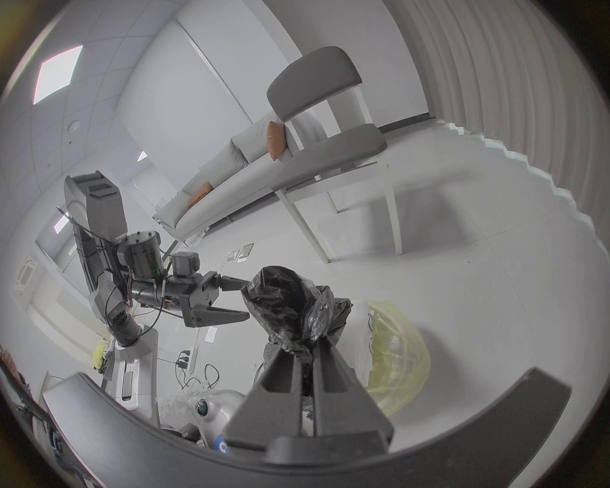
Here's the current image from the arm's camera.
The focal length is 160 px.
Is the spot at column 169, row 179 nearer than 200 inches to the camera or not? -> yes
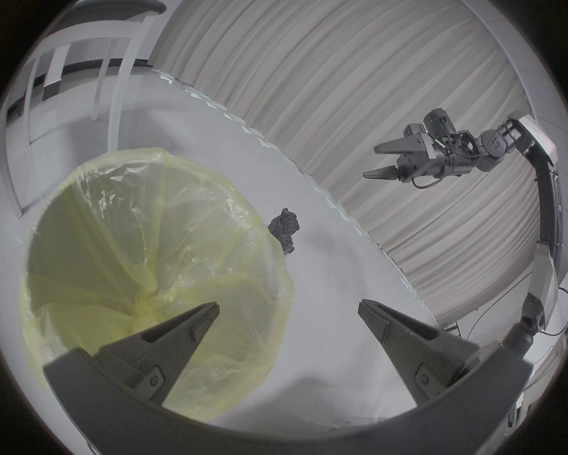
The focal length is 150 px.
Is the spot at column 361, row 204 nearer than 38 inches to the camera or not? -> no
